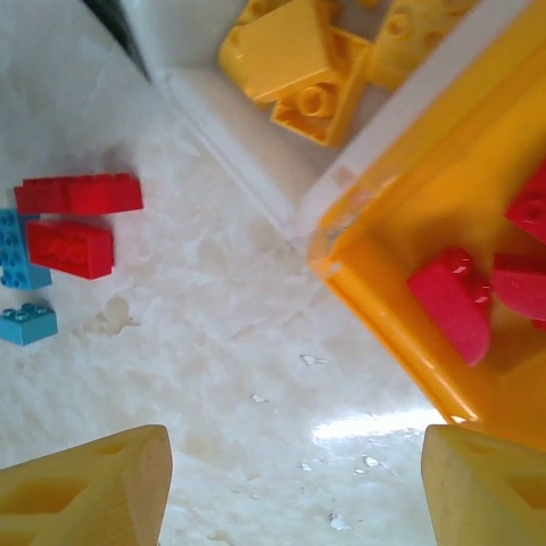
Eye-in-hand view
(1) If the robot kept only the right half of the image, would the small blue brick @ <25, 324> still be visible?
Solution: no
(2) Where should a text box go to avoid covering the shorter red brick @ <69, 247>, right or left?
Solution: right
